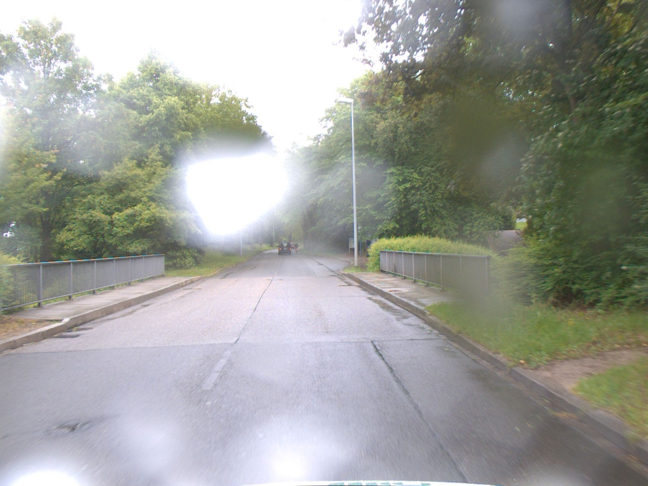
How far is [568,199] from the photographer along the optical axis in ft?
37.0

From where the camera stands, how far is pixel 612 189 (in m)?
9.83

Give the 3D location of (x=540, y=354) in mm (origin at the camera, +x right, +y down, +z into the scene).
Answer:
(2624, 1281, 7842)

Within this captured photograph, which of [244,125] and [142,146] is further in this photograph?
[244,125]

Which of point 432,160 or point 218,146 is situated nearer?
point 432,160

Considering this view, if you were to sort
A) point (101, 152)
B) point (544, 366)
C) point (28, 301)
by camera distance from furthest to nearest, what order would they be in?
point (101, 152) → point (28, 301) → point (544, 366)

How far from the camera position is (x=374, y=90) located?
1447 cm

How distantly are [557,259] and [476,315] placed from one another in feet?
6.85

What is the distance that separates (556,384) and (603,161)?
14.7ft

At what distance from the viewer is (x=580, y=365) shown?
738cm

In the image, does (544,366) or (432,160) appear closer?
(544,366)

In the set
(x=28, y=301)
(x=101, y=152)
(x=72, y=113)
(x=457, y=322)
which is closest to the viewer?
(x=457, y=322)

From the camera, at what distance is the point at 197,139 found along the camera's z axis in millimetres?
42903

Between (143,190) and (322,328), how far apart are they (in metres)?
22.5

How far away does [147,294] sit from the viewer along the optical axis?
1980 centimetres

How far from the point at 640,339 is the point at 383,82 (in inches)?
318

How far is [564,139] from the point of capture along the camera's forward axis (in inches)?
382

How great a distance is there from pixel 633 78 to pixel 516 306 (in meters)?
4.02

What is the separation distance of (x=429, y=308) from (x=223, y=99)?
1588 inches

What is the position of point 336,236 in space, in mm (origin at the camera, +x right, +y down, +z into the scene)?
(1452, -707, 77360)

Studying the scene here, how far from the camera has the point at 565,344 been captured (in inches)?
322

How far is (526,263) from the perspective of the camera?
12.2m

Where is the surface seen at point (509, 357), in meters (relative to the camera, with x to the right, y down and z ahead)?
(2.39, 1.40, 8.35)
